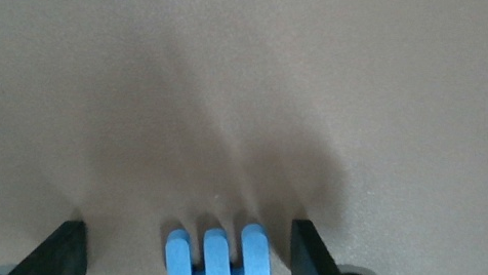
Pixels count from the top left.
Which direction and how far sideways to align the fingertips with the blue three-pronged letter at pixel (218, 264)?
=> 1.2 cm to the right
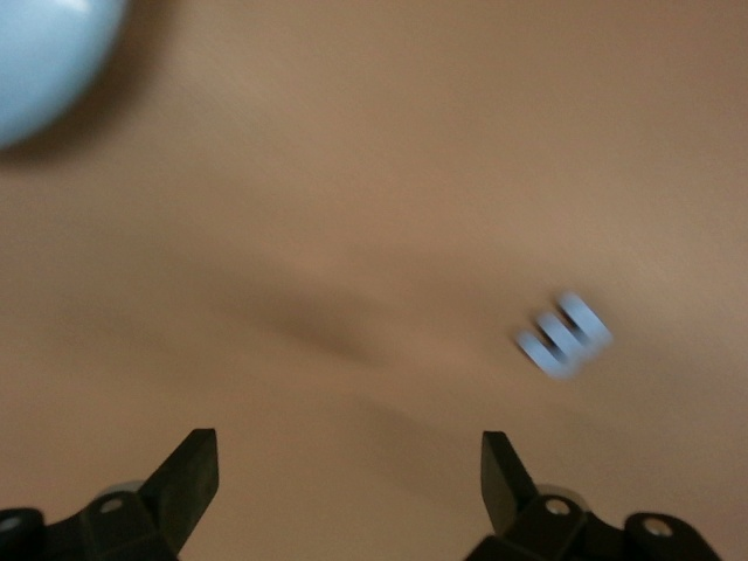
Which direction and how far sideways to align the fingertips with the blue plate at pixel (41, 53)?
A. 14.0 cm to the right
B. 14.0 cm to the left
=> B
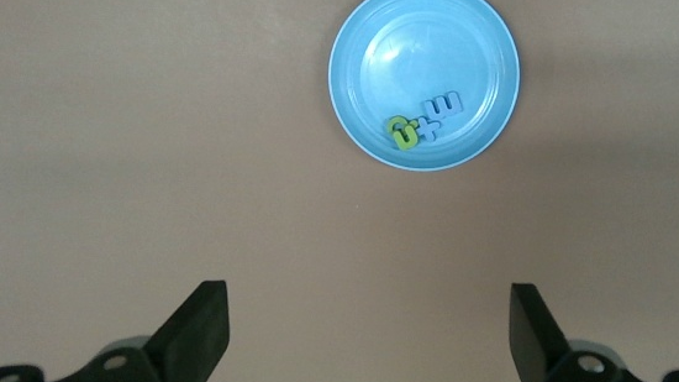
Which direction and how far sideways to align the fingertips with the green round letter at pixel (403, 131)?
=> 1.4 cm to the right
